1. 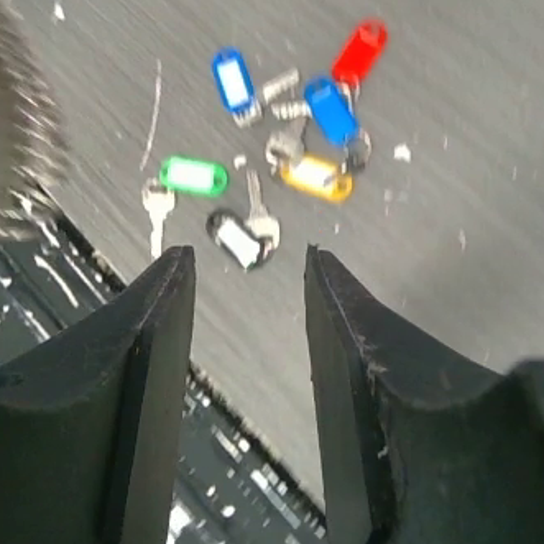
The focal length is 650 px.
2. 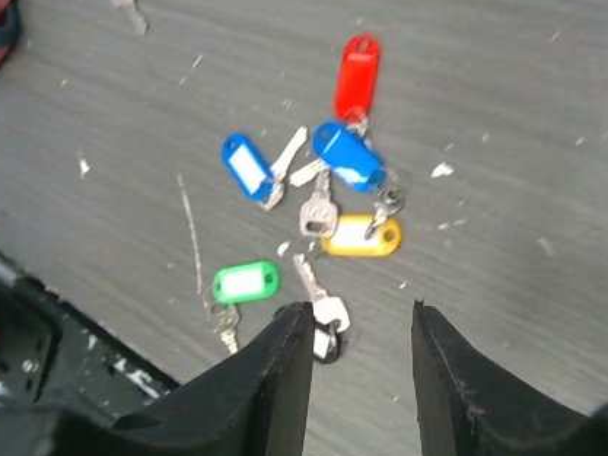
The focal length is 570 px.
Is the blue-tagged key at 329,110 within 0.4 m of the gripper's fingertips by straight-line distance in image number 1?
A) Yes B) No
A

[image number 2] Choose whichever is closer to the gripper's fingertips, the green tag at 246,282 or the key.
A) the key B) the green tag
A

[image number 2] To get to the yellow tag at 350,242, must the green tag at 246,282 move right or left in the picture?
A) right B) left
A

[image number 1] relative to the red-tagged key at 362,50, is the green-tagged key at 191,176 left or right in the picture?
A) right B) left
B

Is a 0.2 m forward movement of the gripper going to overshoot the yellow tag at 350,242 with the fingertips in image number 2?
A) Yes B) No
A

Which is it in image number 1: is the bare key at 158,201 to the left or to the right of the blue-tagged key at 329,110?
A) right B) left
B

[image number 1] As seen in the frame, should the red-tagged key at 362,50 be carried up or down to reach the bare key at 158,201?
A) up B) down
B

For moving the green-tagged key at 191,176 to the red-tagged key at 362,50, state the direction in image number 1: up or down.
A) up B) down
A

